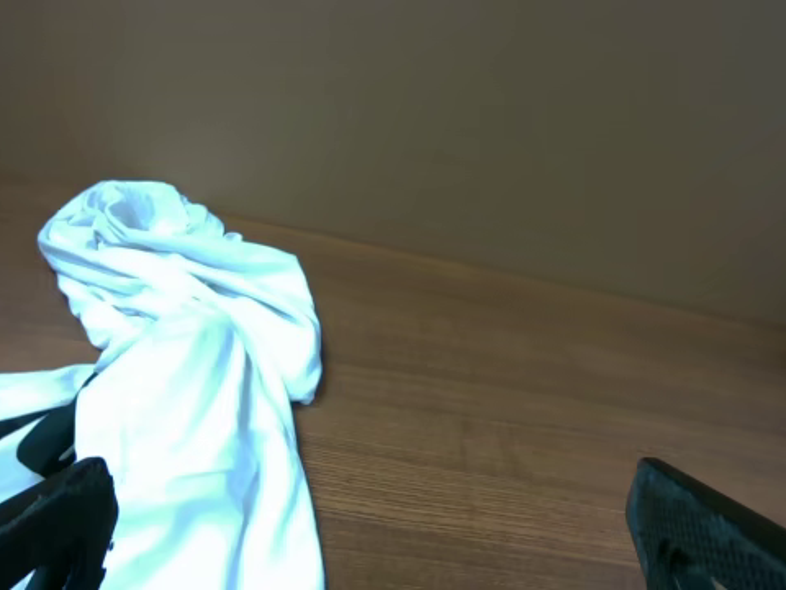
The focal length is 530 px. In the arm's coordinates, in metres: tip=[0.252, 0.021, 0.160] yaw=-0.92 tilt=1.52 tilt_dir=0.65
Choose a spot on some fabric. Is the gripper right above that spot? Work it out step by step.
Fabric: pixel (228, 477)
Spot straight below the gripper: below the picture
Offset right in the picture ≈ -0.043 m
Offset up in the picture ≈ 0.114 m
Picture right, in the arm's axes = (cos(yaw), sin(yaw)) = (cos(-0.92), sin(-0.92)) = (0.606, -0.796)
Picture up, in the arm's axes = (-sin(yaw), cos(yaw)) = (0.796, 0.606)
Move = offset right × picture right + offset up × picture up = -0.043 × (0.606, -0.796) + 0.114 × (0.796, 0.606) = (0.065, 0.103) m
Target = tip + move = (0.252, 0.021) + (0.065, 0.103) = (0.317, 0.124) m
Length of the move = √(0.065² + 0.103²) = 0.122 m
Lined up (within 0.02 m)? 0.122 ≥ 0.02, so no
